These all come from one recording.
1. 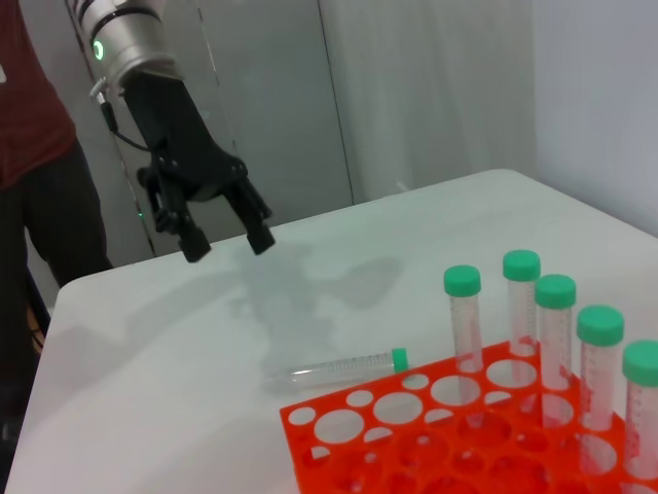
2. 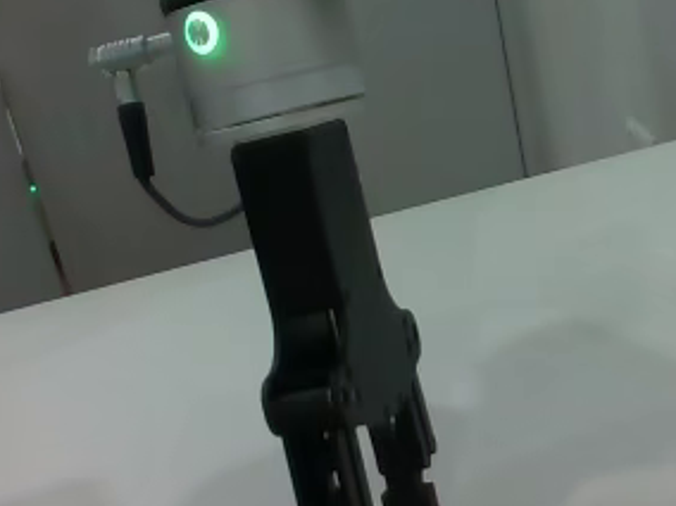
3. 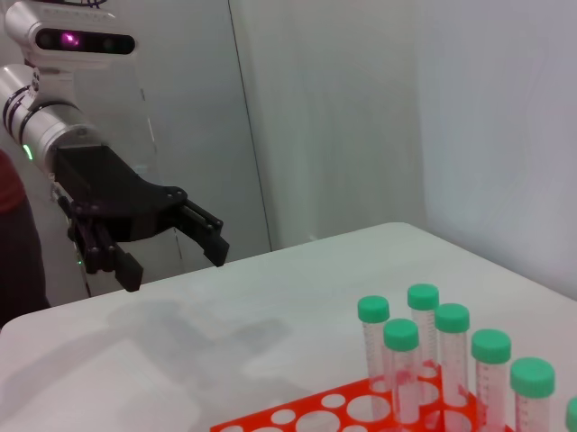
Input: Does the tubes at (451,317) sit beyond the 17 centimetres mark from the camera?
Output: Yep.
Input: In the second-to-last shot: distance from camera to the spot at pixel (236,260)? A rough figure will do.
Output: Roughly 80 centimetres.
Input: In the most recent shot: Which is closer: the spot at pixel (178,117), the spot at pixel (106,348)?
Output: The spot at pixel (106,348).
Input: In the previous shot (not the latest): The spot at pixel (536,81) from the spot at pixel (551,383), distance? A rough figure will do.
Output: Roughly 92 centimetres.
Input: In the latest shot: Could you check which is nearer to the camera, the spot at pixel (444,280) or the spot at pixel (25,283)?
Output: The spot at pixel (444,280).
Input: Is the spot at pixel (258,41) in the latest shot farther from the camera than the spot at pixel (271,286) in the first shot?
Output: Yep.
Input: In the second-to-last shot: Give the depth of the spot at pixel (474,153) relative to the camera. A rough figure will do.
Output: Roughly 161 centimetres.
